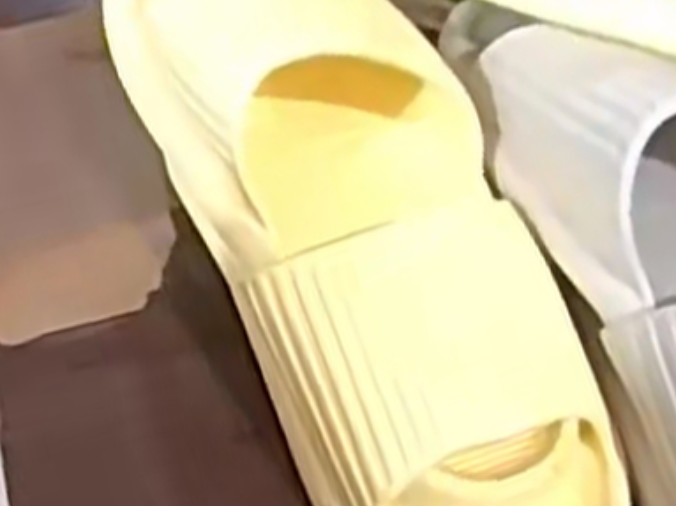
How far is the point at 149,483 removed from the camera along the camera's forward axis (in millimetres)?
449

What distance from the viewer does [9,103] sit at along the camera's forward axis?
22.99 inches

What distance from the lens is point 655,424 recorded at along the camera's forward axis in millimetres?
439

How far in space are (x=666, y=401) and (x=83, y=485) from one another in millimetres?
191

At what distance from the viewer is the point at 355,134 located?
0.503 meters

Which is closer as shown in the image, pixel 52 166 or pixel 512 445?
pixel 512 445

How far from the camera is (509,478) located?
42.6cm

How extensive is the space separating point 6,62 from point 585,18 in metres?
0.251

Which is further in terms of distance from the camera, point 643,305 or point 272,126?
point 272,126

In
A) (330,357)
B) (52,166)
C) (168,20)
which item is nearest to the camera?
(330,357)

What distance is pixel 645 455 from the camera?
440 millimetres

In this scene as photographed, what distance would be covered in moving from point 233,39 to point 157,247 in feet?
0.295

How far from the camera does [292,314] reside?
0.435m

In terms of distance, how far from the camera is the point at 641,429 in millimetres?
442

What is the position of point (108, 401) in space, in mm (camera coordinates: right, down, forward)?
(-80, 52, 471)

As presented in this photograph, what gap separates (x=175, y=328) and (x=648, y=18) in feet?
0.655

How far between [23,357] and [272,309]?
0.329 ft

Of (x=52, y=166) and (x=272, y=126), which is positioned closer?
(x=272, y=126)

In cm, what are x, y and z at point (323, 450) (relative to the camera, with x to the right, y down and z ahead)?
(-0.4, 6.3, 43.0)

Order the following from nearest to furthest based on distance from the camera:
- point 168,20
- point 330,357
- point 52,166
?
1. point 330,357
2. point 168,20
3. point 52,166

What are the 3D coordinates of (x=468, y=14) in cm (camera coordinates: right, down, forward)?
(5.0, -9.1, 53.0)

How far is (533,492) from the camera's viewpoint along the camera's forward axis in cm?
42.7

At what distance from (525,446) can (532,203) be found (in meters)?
0.093
